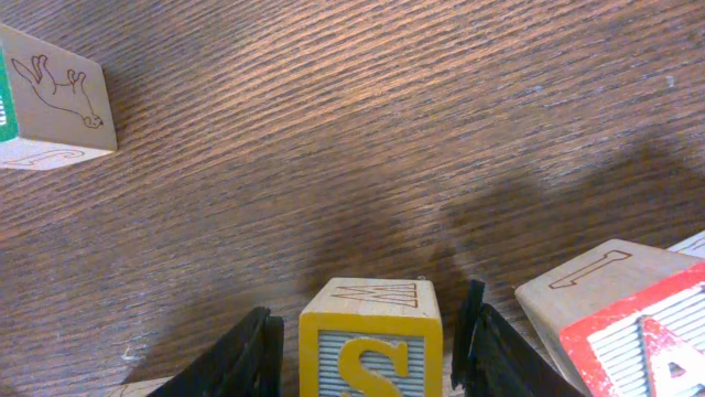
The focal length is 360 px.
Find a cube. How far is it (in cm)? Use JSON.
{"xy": [57, 130], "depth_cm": 9.9}
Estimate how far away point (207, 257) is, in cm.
11.5
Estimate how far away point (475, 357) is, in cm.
8.6
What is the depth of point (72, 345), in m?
0.124
